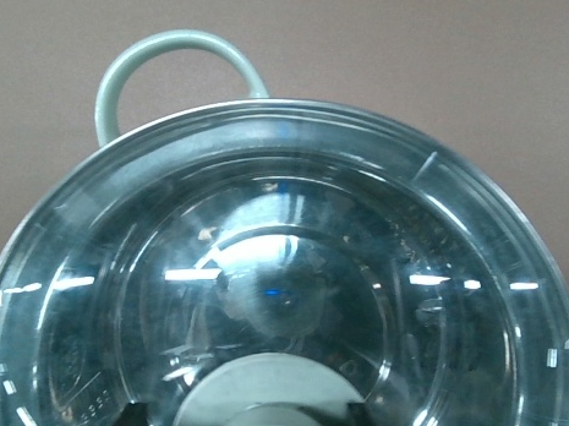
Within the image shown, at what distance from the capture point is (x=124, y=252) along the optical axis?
19.5 centimetres

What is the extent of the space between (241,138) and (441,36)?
0.630 ft

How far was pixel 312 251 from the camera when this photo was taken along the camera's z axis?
198 mm

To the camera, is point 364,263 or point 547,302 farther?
point 364,263

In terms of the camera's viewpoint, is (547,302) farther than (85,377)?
No

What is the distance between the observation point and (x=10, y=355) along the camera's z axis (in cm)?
18.6

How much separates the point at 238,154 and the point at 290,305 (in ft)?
0.218

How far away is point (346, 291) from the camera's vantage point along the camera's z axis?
7.83 inches

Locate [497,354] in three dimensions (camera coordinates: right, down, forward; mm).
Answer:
(84, 56, 184)

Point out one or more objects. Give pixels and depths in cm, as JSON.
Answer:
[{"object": "lid", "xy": [282, 251], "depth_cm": 19.8}]

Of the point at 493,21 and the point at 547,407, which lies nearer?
the point at 547,407

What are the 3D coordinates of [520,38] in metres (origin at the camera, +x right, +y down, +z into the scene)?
(0.148, -0.109, 0.307)

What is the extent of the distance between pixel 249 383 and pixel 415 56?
242 millimetres

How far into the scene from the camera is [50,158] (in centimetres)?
31.2

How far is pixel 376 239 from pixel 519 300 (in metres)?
0.058

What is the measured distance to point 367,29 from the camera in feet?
1.007

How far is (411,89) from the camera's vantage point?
30.9 cm

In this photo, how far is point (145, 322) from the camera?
0.665ft
